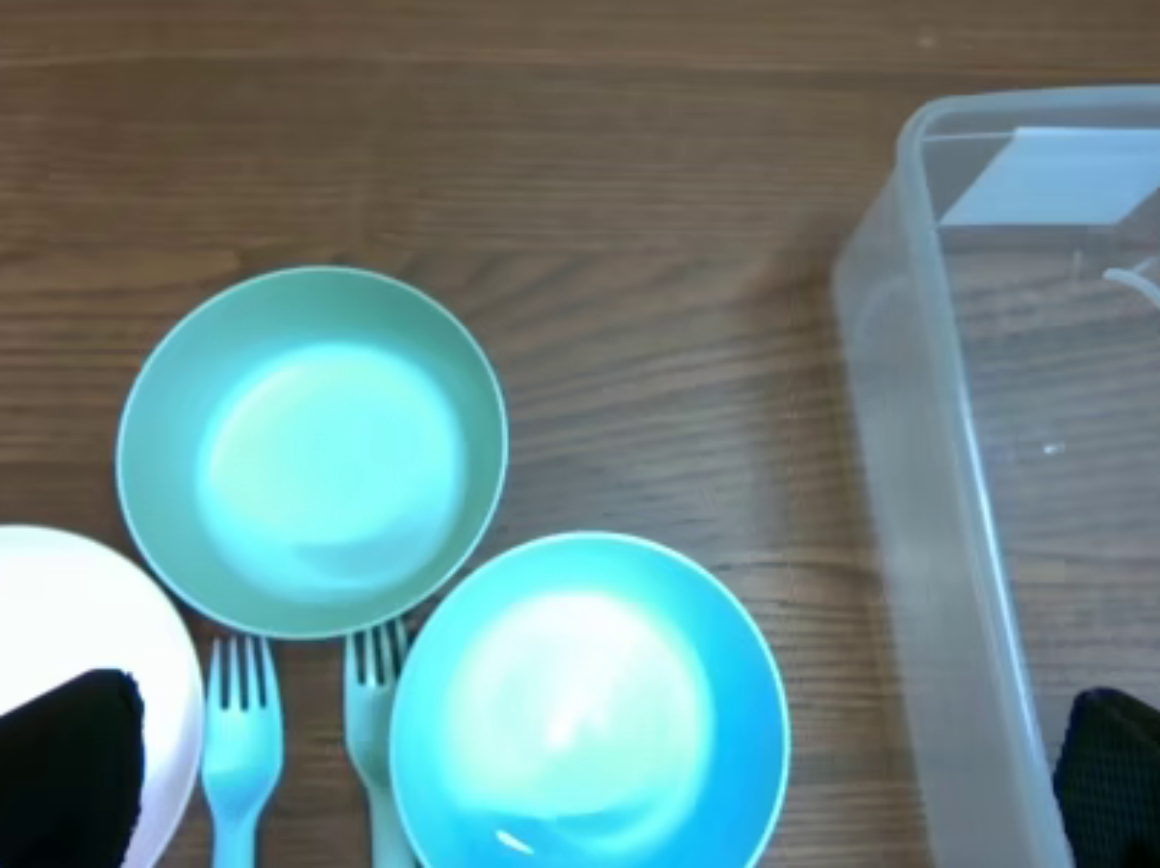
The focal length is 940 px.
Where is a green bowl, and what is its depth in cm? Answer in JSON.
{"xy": [310, 439], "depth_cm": 33.7}
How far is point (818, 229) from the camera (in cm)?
39.3
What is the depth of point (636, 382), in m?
0.362
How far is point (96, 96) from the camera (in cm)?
37.1
